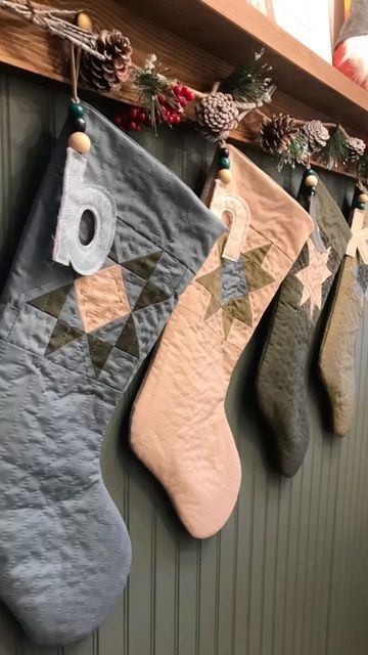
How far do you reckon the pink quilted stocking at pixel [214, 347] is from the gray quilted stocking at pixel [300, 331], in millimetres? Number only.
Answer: 201
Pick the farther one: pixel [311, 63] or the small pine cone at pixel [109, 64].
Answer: pixel [311, 63]
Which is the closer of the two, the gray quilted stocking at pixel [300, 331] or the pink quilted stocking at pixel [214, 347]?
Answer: pink quilted stocking
